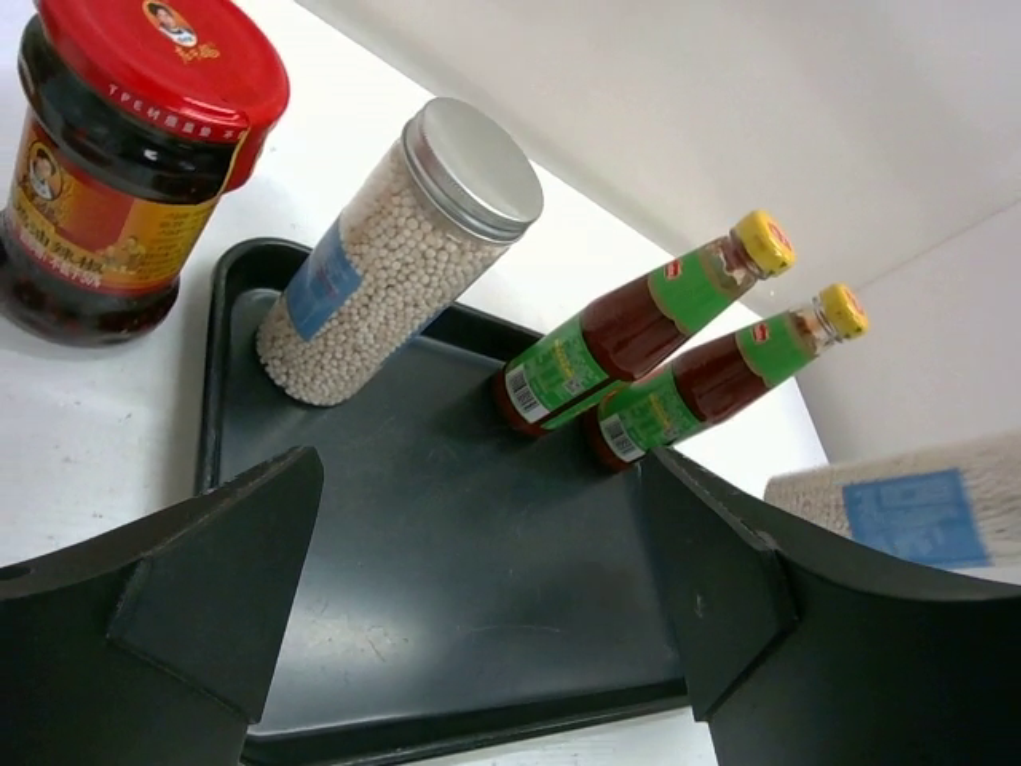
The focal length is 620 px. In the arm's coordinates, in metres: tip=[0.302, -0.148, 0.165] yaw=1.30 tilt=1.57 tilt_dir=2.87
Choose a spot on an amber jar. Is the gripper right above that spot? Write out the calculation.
Amber jar: at (153, 112)
Going straight down, the gripper lands at: (230, 625)
Error right in the picture ≈ -0.097 m
Error up in the picture ≈ 0.079 m
Picture right, in the arm's axes = (cos(yaw), sin(yaw)) = (cos(1.30), sin(1.30)) = (0.267, 0.964)
Picture up, in the arm's axes = (-sin(yaw), cos(yaw)) = (-0.964, 0.267)
Move = error right × picture right + error up × picture up = -0.097 × (0.267, 0.964) + 0.079 × (-0.964, 0.267) = (-0.102, -0.072) m
Target = tip + move = (0.302, -0.148) + (-0.102, -0.072) = (0.200, -0.220) m
Distance to move = √((-0.102)² + (-0.072)²) = 0.125 m
Lined up (within 0.02 m)? 0.125 ≥ 0.02, so no
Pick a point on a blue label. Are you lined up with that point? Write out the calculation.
Blue label: at (327, 280)
Going straight down, the gripper lands at: (230, 625)
Error right in the picture ≈ -0.023 m, after correcting for the viewing angle (in raw pixels, the point is right of the landing spot)
Error up in the picture ≈ 0.114 m
Picture right, in the arm's axes = (cos(yaw), sin(yaw)) = (cos(1.30), sin(1.30)) = (0.267, 0.964)
Picture up, in the arm's axes = (-sin(yaw), cos(yaw)) = (-0.964, 0.267)
Move = error right × picture right + error up × picture up = -0.023 × (0.267, 0.964) + 0.114 × (-0.964, 0.267) = (-0.116, 0.008) m
Target = tip + move = (0.302, -0.148) + (-0.116, 0.008) = (0.186, -0.140) m
Distance to move = √((-0.116)² + 0.008²) = 0.116 m
Lined up (within 0.02 m)? 0.116 ≥ 0.02, so no
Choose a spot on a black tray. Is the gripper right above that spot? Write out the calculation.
Black tray: at (480, 602)
Going straight down, the gripper lands at: (230, 625)
Error right in the picture ≈ 0.121 m
Error up in the picture ≈ 0.039 m
Picture right, in the arm's axes = (cos(yaw), sin(yaw)) = (cos(1.30), sin(1.30)) = (0.267, 0.964)
Picture up, in the arm's axes = (-sin(yaw), cos(yaw)) = (-0.964, 0.267)
Move = error right × picture right + error up × picture up = 0.121 × (0.267, 0.964) + 0.039 × (-0.964, 0.267) = (-0.005, 0.127) m
Target = tip + move = (0.302, -0.148) + (-0.005, 0.127) = (0.297, -0.021) m
Distance to move = √((-0.005)² + 0.127²) = 0.127 m
Lined up (within 0.02 m)? 0.127 ≥ 0.02, so no
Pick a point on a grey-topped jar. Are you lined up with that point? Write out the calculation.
Grey-topped jar: at (452, 195)
Going straight down, the gripper lands at: (230, 625)
Error right in the picture ≈ -0.012 m, after correcting for the viewing angle (in raw pixels, the point is right of the landing spot)
Error up in the picture ≈ 0.104 m
Picture right, in the arm's axes = (cos(yaw), sin(yaw)) = (cos(1.30), sin(1.30)) = (0.267, 0.964)
Picture up, in the arm's axes = (-sin(yaw), cos(yaw)) = (-0.964, 0.267)
Move = error right × picture right + error up × picture up = -0.012 × (0.267, 0.964) + 0.104 × (-0.964, 0.267) = (-0.103, 0.016) m
Target = tip + move = (0.302, -0.148) + (-0.103, 0.016) = (0.199, -0.132) m
Distance to move = √((-0.103)² + 0.016²) = 0.104 m
Lined up (within 0.02 m)? 0.104 ≥ 0.02, so no
